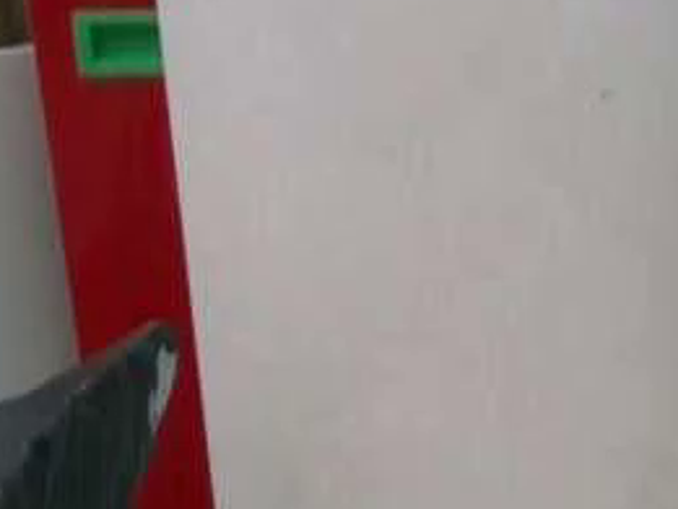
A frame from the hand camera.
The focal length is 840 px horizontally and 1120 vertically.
The range from the camera to the spot at (229,422) is 61 cm.
The spot at (549,403) and the spot at (567,105) sit about 15 cm from each other.
The distance from the camera to the spot at (71,214) exceeds that to the spot at (567,105) by 24 cm.
Of the spot at (549,403) and the spot at (151,92), the one in front from the camera's view is the spot at (549,403).
Of the spot at (74,157) and the spot at (390,359), the more distant from the viewpoint is the spot at (74,157).
